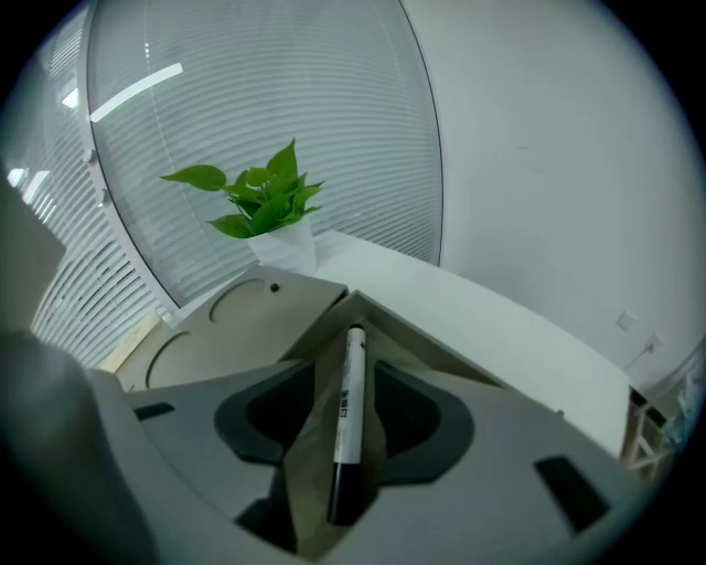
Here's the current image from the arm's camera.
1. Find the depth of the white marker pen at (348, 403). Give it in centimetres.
9.7 centimetres
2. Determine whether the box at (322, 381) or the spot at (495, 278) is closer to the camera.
The box at (322, 381)
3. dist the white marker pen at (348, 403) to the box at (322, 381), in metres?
0.037 metres
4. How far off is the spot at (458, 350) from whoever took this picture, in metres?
0.132 metres
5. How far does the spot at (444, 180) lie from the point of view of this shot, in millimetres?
642 millimetres
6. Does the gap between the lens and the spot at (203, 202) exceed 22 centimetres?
Yes
